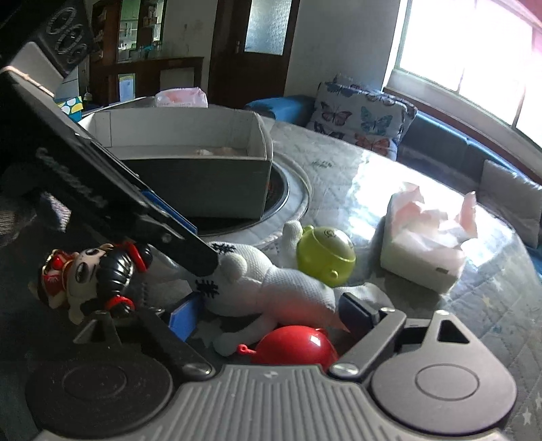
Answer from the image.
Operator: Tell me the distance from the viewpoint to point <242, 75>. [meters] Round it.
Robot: 2.15
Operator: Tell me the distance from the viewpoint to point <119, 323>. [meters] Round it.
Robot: 0.07
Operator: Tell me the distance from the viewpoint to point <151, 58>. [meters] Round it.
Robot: 1.85
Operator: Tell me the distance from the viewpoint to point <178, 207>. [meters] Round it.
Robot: 0.24
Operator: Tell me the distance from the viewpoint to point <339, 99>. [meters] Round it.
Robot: 1.40
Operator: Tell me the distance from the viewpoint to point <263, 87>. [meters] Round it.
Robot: 2.09
